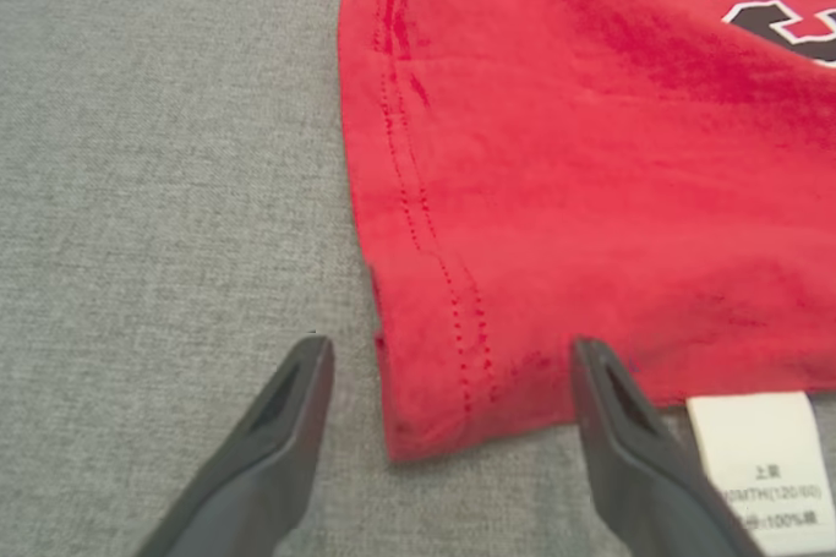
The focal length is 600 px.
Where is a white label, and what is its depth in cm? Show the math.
Pixel: (757, 430)
Edge pixels: (747, 396), (782, 556)
Size in pixels = sqrt((782 - 747)**2 + (556 - 396)**2) = 164 px
Physical size ~ 3.2 cm
Depth = focal length * physical size / size in pixels = 600 * 3.2 / 164 = 11.7 cm
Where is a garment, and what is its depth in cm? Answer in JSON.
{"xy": [790, 145], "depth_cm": 17.4}
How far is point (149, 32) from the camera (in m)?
0.196
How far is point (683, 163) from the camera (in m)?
0.168
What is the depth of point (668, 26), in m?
0.181
